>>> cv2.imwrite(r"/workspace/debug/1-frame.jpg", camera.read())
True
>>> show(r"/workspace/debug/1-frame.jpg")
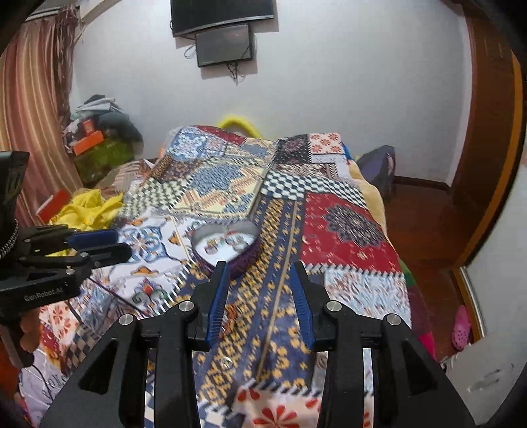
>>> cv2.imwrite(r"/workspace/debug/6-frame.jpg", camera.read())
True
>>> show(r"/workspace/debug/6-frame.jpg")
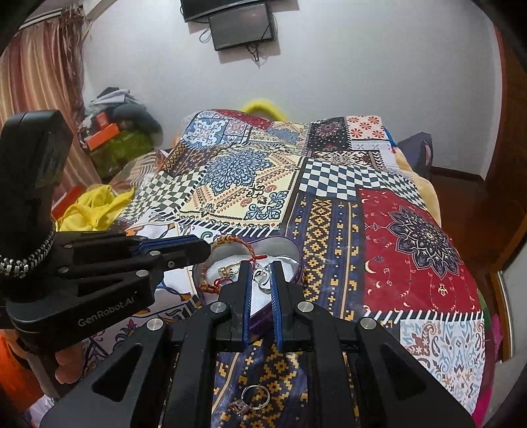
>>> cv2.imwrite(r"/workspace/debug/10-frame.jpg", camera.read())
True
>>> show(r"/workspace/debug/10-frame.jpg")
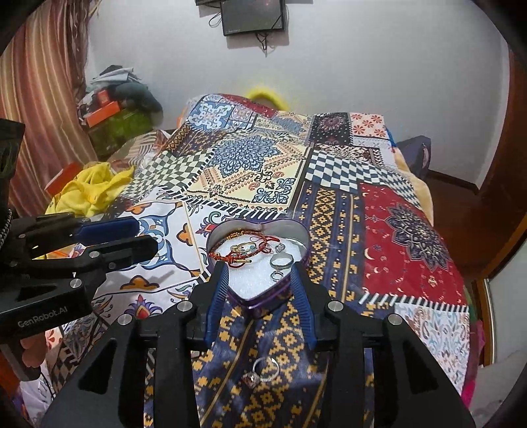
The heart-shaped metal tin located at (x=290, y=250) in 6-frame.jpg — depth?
Approx. 0.2 m.
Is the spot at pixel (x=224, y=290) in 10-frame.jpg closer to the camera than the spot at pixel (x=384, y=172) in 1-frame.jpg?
Yes.
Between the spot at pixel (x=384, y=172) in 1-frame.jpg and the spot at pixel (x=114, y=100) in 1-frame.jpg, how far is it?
Approx. 2.3 m.
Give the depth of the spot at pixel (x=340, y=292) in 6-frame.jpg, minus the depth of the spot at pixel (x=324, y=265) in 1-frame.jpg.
-0.1 m.
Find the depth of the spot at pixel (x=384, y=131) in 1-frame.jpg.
Approx. 1.3 m.
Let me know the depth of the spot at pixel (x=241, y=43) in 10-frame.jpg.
Approx. 1.0 m.
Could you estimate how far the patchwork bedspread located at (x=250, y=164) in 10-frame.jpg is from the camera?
Approx. 0.3 m.
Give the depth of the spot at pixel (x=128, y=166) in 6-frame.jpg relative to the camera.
Approx. 1.1 m.
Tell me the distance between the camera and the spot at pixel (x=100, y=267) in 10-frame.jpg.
Approx. 0.1 m.
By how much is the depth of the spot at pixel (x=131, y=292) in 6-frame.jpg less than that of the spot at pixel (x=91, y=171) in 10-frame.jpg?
0.5 m.
